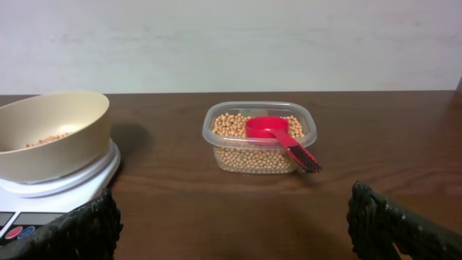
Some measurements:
1. Given the gripper's current pointing direction, how far ahead of the fingertips is the scoop seen at [263, 126] (meters)?
0.255 m
2. Compute the distance along the gripper's forward axis from the finger tips to the bowl seen at [40, 116]. Answer in meters.
0.265 m
3. Along the approach direction, how far is the scale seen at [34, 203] past the fingertips (meters)?
0.148 m
4. Which way is the scoop seen at [263, 126] from the gripper, left or right?
right
